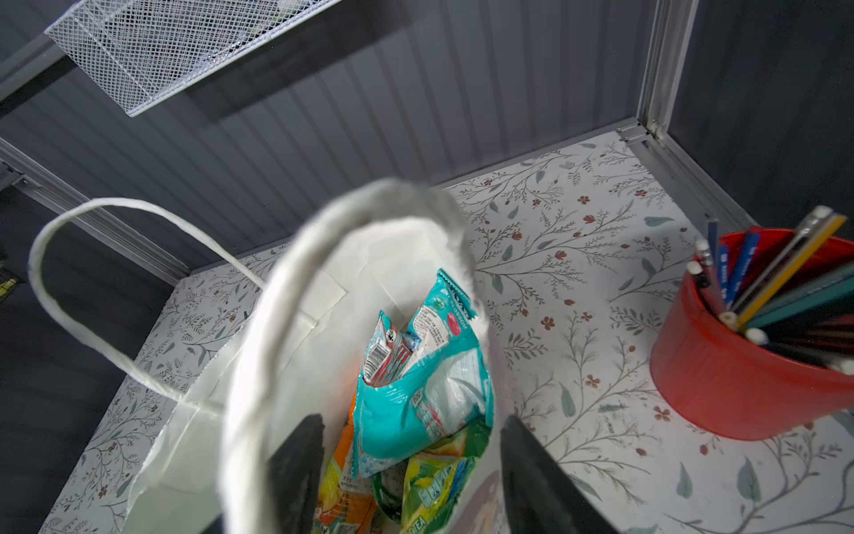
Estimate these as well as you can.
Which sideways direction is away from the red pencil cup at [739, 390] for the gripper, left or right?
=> Left.
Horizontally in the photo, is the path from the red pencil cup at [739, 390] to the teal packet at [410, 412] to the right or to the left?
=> Left.
